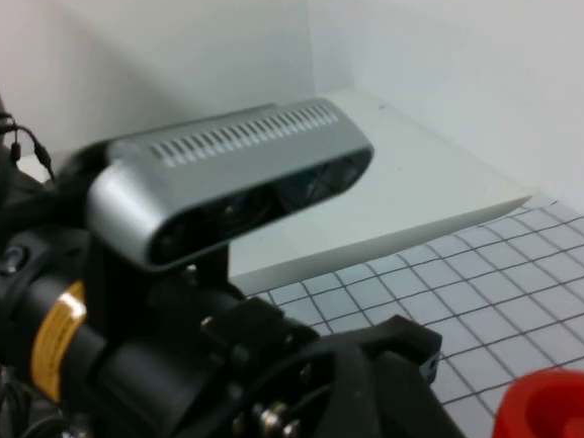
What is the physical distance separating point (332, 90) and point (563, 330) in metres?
0.816

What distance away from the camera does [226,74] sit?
127.8 centimetres

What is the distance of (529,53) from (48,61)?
86.0 centimetres

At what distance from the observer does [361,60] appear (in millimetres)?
1101

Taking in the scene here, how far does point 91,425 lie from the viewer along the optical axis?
201 millimetres

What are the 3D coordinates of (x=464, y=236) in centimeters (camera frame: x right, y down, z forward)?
(19.2, 1.9, 69.1)

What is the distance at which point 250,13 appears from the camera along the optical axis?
1234mm

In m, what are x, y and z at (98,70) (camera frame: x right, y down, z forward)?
(-0.375, -0.290, 1.186)

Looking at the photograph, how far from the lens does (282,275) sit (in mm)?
701

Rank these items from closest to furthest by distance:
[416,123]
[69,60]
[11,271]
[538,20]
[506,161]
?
[11,271]
[538,20]
[506,161]
[416,123]
[69,60]

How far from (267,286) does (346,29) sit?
0.617 meters

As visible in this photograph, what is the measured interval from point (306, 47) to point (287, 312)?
0.829 metres

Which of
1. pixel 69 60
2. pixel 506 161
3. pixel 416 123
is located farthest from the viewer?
pixel 69 60

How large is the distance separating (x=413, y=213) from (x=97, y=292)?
59.6 centimetres

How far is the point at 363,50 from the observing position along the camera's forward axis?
1.082 m

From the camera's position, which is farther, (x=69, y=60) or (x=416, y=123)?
(x=69, y=60)

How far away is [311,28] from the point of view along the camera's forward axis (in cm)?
128.9

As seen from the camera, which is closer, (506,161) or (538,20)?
(538,20)

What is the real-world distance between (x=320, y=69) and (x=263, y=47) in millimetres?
128

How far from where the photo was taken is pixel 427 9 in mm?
861

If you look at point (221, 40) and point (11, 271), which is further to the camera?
point (221, 40)

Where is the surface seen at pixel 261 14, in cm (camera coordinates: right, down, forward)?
(-6.2, -41.4, 124.2)

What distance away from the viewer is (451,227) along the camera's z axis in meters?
0.739
